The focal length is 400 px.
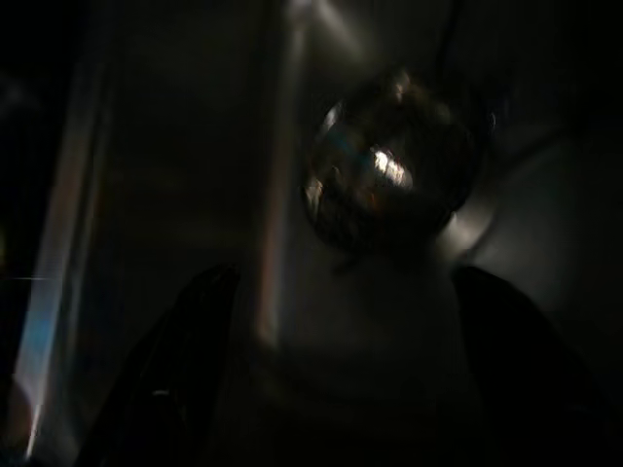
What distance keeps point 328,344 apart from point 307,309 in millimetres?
37

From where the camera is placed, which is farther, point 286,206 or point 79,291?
point 286,206

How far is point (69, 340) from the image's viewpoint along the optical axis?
0.246m

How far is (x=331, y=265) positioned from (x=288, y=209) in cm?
6.9

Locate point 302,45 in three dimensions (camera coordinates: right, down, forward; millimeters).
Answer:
(-12, -191, 410)

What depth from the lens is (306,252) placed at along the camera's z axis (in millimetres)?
369

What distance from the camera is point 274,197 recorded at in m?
0.385

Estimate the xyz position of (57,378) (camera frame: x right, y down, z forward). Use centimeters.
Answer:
(-15.3, 9.0, 23.7)

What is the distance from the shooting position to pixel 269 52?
41.8 centimetres

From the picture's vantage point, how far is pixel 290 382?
13.39 inches

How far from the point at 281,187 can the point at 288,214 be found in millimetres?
28

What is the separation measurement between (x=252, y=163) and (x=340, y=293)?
0.152 m

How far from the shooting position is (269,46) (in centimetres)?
41.8

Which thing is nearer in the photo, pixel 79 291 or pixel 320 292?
pixel 79 291

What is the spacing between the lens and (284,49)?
0.408 metres

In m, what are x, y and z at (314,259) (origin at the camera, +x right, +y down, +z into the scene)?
(0.001, 0.027, 0.365)

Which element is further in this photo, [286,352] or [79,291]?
[286,352]

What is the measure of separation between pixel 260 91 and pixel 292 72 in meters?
0.038

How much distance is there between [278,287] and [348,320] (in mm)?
73

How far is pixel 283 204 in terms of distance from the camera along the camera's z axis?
0.384 m

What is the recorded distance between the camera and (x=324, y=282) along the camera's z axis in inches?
14.08
